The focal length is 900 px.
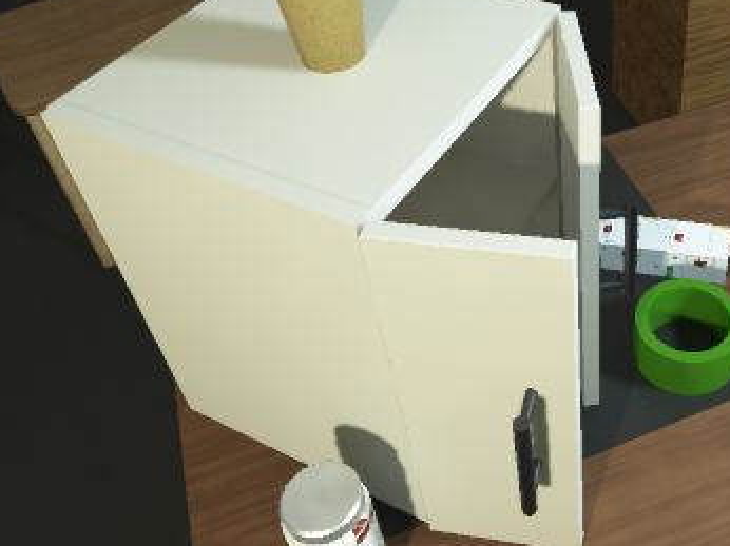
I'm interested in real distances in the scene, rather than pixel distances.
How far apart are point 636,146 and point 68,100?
64.0cm

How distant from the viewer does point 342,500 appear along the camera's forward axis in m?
0.64

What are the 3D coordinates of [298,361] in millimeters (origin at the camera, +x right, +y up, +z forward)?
(-45, -63, 689)

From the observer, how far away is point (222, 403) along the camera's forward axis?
837mm

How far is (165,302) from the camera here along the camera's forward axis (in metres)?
0.75

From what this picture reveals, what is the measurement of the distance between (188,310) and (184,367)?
105mm

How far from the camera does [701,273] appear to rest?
864mm

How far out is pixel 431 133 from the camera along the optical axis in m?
0.57

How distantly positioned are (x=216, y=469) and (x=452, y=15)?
1.449 ft

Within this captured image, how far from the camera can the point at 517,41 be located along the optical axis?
2.054ft

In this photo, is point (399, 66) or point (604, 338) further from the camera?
point (604, 338)

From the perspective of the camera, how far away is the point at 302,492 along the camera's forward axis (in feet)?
2.13

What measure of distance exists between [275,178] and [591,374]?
1.160 feet

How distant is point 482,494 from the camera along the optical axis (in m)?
0.69

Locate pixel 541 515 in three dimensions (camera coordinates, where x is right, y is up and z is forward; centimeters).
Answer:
(13.3, -18.2, 68.9)
